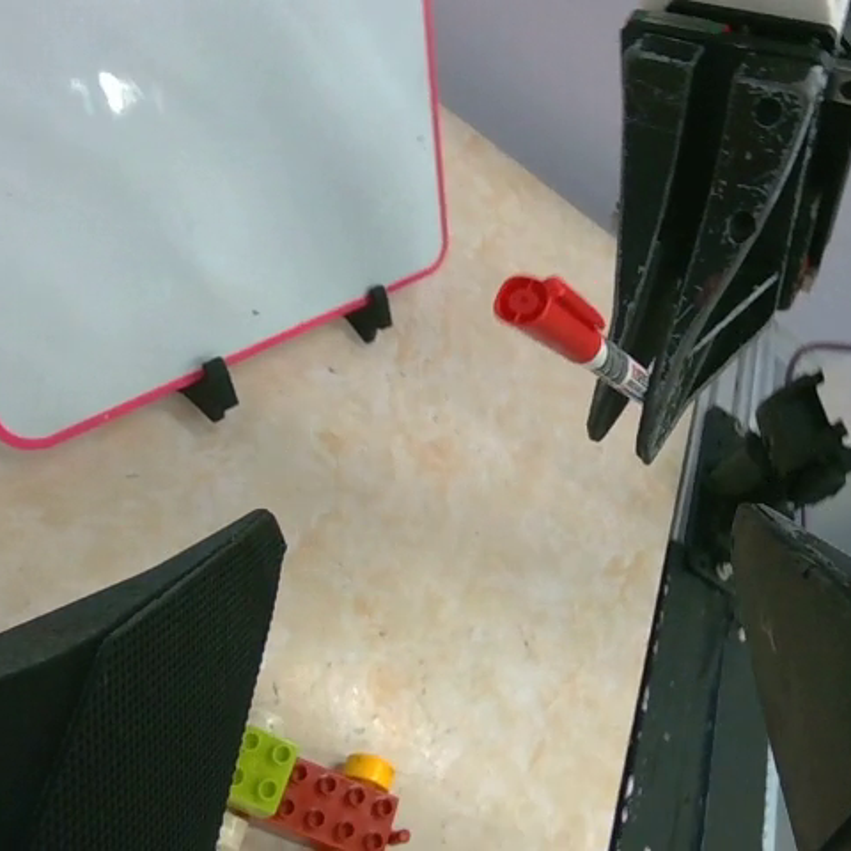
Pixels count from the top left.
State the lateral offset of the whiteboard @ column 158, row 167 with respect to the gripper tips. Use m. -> 0.185m to the left.
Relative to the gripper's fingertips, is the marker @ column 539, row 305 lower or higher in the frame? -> Higher.
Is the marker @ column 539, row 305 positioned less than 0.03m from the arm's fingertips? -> No.
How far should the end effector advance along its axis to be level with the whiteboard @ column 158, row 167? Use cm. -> Approx. 28.1cm.
